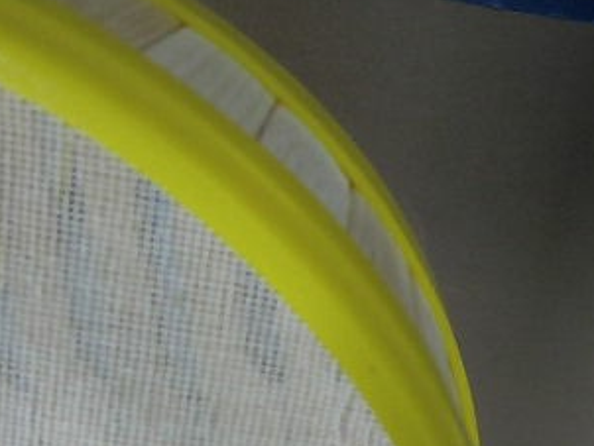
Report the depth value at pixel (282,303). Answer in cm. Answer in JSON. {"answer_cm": 13.8}
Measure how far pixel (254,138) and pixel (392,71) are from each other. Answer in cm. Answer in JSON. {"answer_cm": 25.1}
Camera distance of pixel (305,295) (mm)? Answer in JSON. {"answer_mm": 104}
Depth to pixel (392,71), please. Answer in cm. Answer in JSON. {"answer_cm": 35.2}
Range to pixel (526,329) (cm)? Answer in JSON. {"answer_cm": 38.6}
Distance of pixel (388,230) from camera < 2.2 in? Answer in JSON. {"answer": false}
